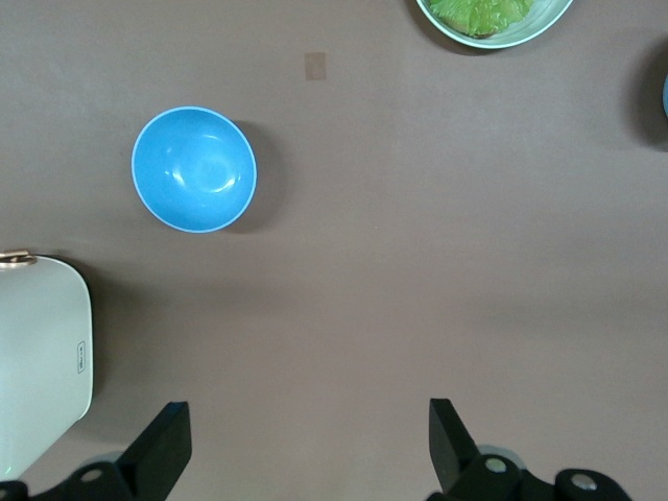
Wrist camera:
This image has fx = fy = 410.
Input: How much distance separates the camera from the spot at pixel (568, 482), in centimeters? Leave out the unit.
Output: 9.5
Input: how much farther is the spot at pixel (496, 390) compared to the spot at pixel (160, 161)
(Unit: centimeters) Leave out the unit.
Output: 10.4
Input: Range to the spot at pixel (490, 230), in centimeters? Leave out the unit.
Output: 51.1
